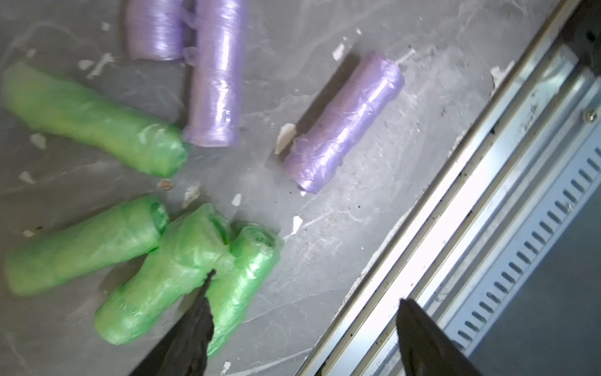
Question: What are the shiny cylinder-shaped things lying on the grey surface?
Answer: They look like small rolls wrapped in green or purple plastic, possibly rolled-up bags.

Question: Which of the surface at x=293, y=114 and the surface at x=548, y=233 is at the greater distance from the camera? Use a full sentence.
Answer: Looking at the surface at x=293, y=114 and the surface at x=548, y=233, the one further back is the surface at x=548, y=233.

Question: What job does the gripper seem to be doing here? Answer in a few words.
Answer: Possibly picking up or sorting rolls

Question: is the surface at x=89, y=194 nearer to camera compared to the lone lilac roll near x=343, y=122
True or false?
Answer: false

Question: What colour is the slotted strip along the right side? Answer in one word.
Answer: White

